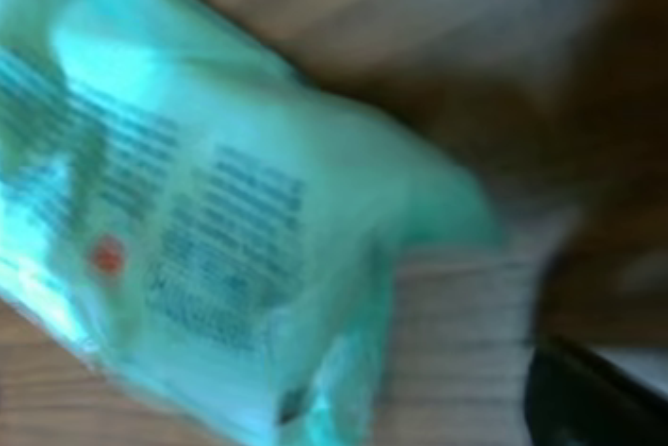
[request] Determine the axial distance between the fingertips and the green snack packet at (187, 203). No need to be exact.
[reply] ~0.01 m
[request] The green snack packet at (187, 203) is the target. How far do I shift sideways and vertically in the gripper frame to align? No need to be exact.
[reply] left: 0.01 m and up: 0.02 m
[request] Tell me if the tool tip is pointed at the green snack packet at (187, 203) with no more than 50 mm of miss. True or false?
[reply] true
